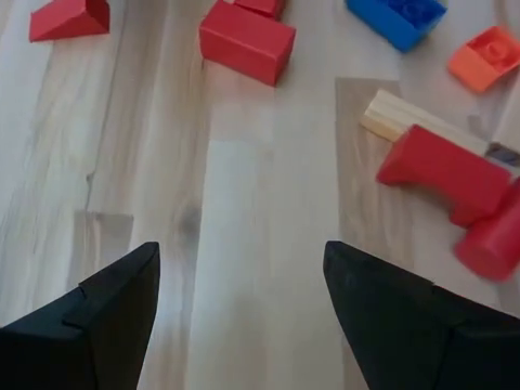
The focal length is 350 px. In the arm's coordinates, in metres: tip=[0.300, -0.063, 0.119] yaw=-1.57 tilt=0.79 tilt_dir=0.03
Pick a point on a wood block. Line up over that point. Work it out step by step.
Wood block: at (390, 117)
Where the gripper would land: (232, 308)
Offset right in the picture ≈ 0.106 m
Offset up in the picture ≈ 0.114 m
Picture right, in the arm's axes = (cos(yaw), sin(yaw)) = (cos(-1.57), sin(-1.57)) = (0.001, -1.000)
Picture up, in the arm's axes = (-sin(yaw), cos(yaw)) = (1.000, 0.001)
Move = offset right × picture right + offset up × picture up = 0.106 × (0.001, -1.000) + 0.114 × (1.000, 0.001) = (0.114, -0.106) m
Target = tip + move = (0.300, -0.063) + (0.114, -0.106) = (0.414, -0.169) m
Distance to move = √(0.114² + (-0.106)²) = 0.156 m
Lined up before moving (within 0.02 m)? 0.156 ≥ 0.02, so no
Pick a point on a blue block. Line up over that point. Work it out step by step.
Blue block: at (404, 20)
Where the gripper would land: (232, 308)
Offset right in the picture ≈ 0.124 m
Offset up in the picture ≈ 0.184 m
Picture right, in the arm's axes = (cos(yaw), sin(yaw)) = (cos(-1.57), sin(-1.57)) = (0.001, -1.000)
Picture up, in the arm's axes = (-sin(yaw), cos(yaw)) = (1.000, 0.001)
Move = offset right × picture right + offset up × picture up = 0.124 × (0.001, -1.000) + 0.184 × (1.000, 0.001) = (0.184, -0.124) m
Target = tip + move = (0.300, -0.063) + (0.184, -0.124) = (0.484, -0.187) m
Distance to move = √(0.184² + (-0.124)²) = 0.222 m
Lined up before moving (within 0.02 m)? 0.222 ≥ 0.02, so no
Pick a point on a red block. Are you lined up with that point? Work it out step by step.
Red block: at (426, 161)
Where the gripper would land: (232, 308)
Offset right in the picture ≈ 0.113 m
Offset up in the picture ≈ 0.075 m
Picture right, in the arm's axes = (cos(yaw), sin(yaw)) = (cos(-1.57), sin(-1.57)) = (0.001, -1.000)
Picture up, in the arm's axes = (-sin(yaw), cos(yaw)) = (1.000, 0.001)
Move = offset right × picture right + offset up × picture up = 0.113 × (0.001, -1.000) + 0.075 × (1.000, 0.001) = (0.075, -0.113) m
Target = tip + move = (0.300, -0.063) + (0.075, -0.113) = (0.375, -0.176) m
Distance to move = √(0.075² + (-0.113)²) = 0.136 m
Lined up (within 0.02 m)? 0.136 ≥ 0.02, so no
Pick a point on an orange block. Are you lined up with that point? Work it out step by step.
Orange block: at (493, 53)
Where the gripper would land: (232, 308)
Offset right in the picture ≈ 0.181 m
Offset up in the picture ≈ 0.159 m
Picture right, in the arm's axes = (cos(yaw), sin(yaw)) = (cos(-1.57), sin(-1.57)) = (0.001, -1.000)
Picture up, in the arm's axes = (-sin(yaw), cos(yaw)) = (1.000, 0.001)
Move = offset right × picture right + offset up × picture up = 0.181 × (0.001, -1.000) + 0.159 × (1.000, 0.001) = (0.159, -0.181) m
Target = tip + move = (0.300, -0.063) + (0.159, -0.181) = (0.459, -0.244) m
Distance to move = √(0.159² + (-0.181)²) = 0.241 m
Lined up (within 0.02 m)? 0.241 ≥ 0.02, so no
